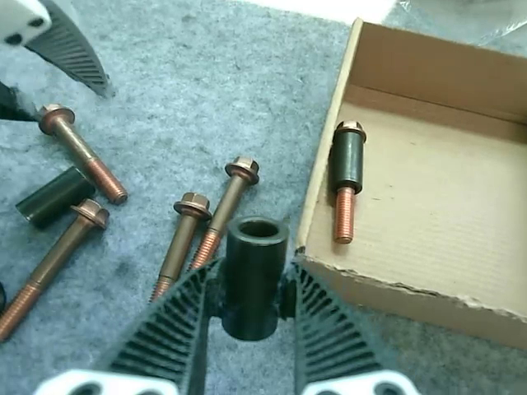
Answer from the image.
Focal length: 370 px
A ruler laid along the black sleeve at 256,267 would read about 1.6 in.
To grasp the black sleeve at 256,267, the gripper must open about 0.8 in.
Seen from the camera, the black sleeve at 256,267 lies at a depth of 4.3 in.
